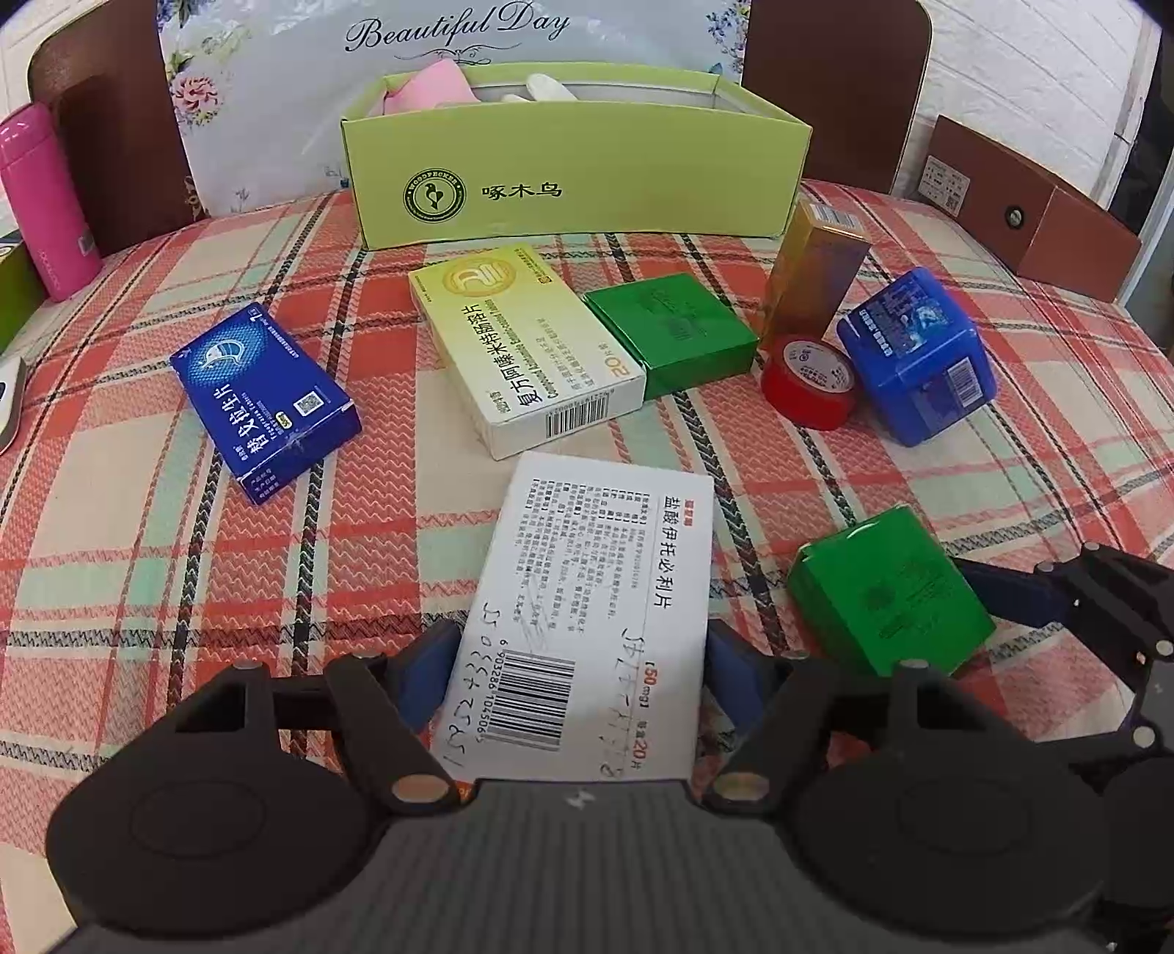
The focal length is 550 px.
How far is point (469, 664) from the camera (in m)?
0.129
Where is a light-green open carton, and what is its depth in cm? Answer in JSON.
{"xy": [573, 177], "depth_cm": 27.4}
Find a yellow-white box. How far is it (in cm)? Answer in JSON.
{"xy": [522, 346], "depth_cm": 21.3}
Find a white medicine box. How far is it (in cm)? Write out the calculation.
Position in the image: (588, 588)
Edge pixels: (469, 614), (705, 635)
Size in the image = sqrt((705 - 469)**2 + (635 - 614)**2) = 237 px
True size ~ 6.2 cm
Distance from the camera = focal length * true size / size in the image = 550 * 6.2 / 237 = 14.4 cm
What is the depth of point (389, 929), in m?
0.037
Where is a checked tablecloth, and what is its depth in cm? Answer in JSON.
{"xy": [147, 514], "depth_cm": 17.5}
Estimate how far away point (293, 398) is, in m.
0.193
